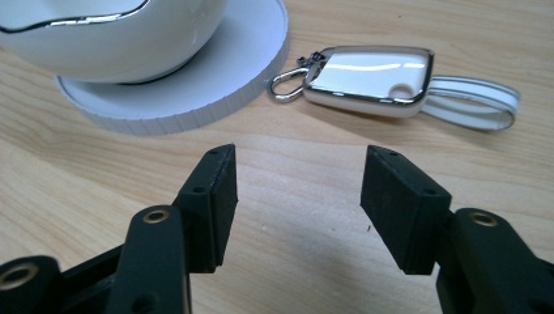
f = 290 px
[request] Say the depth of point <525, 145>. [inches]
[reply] 6.0 inches
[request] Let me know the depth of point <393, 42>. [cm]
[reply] 20.3 centimeters
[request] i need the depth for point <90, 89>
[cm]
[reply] 18.1 centimeters
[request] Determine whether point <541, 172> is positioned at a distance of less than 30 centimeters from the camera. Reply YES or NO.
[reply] YES
